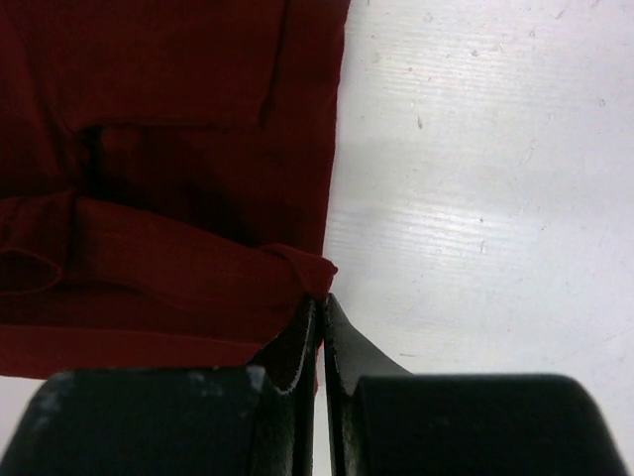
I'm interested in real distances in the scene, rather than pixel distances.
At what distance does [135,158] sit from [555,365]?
285 mm

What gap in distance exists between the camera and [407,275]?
0.234 meters

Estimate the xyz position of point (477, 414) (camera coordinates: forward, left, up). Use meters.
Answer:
(0.032, -0.013, -0.014)

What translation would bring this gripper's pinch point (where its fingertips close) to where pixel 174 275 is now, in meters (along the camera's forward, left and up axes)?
(0.020, 0.064, 0.004)

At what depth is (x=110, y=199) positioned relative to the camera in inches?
8.04

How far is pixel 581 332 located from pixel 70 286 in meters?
0.296

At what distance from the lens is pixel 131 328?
0.632ft

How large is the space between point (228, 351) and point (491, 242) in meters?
0.156

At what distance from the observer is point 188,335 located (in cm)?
19.1

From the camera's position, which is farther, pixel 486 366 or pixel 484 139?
pixel 486 366

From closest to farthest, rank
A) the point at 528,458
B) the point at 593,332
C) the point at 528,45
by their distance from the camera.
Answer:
the point at 528,458
the point at 528,45
the point at 593,332

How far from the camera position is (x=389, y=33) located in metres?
0.182

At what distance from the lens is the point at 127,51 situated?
18.0cm

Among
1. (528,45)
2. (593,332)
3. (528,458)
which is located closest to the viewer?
(528,458)

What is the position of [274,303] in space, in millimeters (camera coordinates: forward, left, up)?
(166, 21, -25)

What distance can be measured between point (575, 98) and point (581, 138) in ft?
0.067

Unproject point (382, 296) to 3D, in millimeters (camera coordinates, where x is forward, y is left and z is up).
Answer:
(241, -36, -32)

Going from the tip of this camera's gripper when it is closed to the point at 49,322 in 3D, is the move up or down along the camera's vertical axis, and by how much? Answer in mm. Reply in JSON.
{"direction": "down", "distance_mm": 21}

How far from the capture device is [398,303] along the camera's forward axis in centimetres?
24.3

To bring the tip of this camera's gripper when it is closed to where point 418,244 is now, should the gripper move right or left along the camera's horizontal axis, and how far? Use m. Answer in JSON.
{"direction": "right", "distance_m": 0.055}

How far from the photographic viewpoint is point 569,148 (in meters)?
0.199

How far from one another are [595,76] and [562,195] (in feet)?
0.195

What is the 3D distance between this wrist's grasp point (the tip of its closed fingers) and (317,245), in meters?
0.063

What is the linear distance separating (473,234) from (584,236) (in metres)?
0.063

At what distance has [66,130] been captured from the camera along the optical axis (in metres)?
0.194

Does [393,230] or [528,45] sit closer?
[528,45]

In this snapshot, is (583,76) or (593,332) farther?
(593,332)
